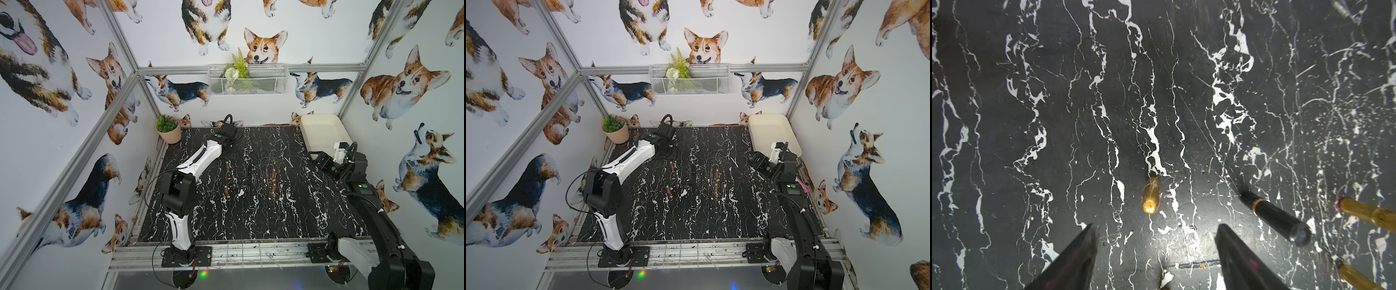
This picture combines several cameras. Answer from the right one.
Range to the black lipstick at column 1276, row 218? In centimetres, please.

Its depth is about 15.4 cm.

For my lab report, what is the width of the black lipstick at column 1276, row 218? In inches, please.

Something like 0.7 in.

